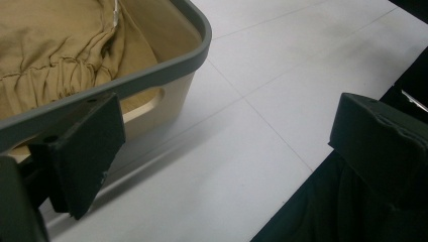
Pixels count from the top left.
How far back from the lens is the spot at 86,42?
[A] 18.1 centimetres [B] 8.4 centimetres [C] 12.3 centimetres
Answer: A
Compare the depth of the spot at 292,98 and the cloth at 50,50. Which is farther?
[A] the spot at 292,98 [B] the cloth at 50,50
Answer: A
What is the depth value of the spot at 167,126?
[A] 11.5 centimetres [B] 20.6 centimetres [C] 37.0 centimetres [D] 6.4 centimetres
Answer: B
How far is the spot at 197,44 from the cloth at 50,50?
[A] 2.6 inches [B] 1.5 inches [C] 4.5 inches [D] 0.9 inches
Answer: C
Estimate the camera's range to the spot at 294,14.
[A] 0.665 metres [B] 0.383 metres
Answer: B
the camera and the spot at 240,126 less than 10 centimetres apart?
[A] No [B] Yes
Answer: A
